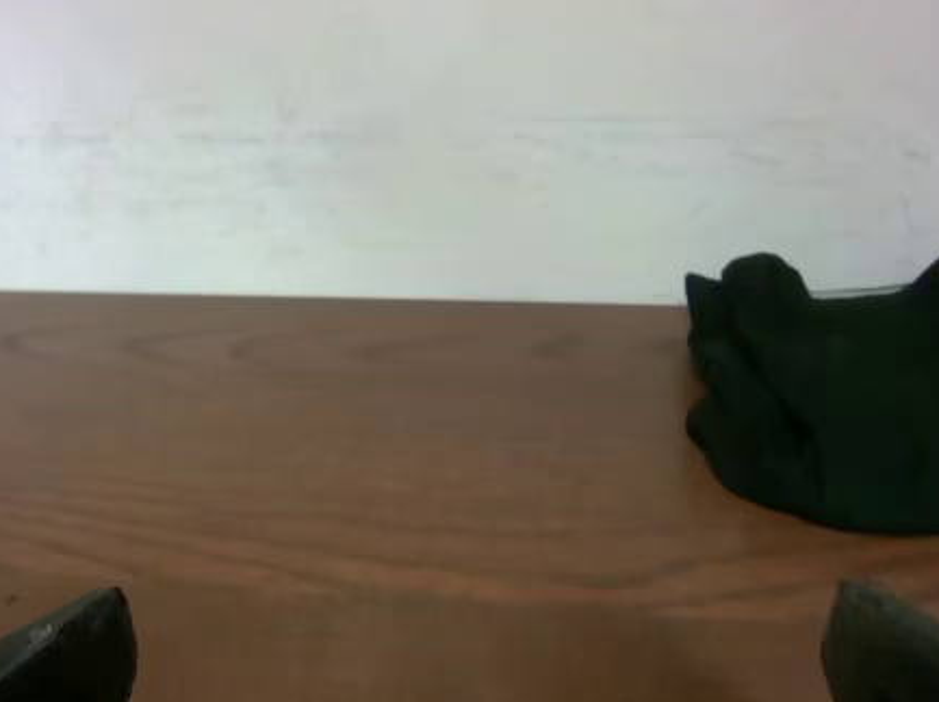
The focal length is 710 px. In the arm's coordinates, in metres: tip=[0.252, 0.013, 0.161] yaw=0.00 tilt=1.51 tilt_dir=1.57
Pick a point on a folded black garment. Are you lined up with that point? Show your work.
Folded black garment: pixel (935, 423)
Where the gripper would land if lowered vertically: below the picture
Gap right in the picture ~ 0.244 m
Gap up in the picture ~ 0.259 m
Picture right, in the arm's axes = (cos(yaw), sin(yaw)) = (cos(0.00), sin(0.00)) = (1.000, 0.000)
Picture up, in the arm's axes = (-sin(yaw), cos(yaw)) = (0.000, 1.000)
Move = gap right * picture right + gap up * picture up = 0.244 * (1.000, 0.000) + 0.259 * (0.000, 1.000) = (0.244, 0.259) m
Goal = tip + move = (0.252, 0.013) + (0.244, 0.259) = (0.496, 0.272) m
Length of the move = sqrt(0.244**2 + 0.259**2) = 0.356 m
Lined up (within 0.02 m)? 0.356 >= 0.02, so no
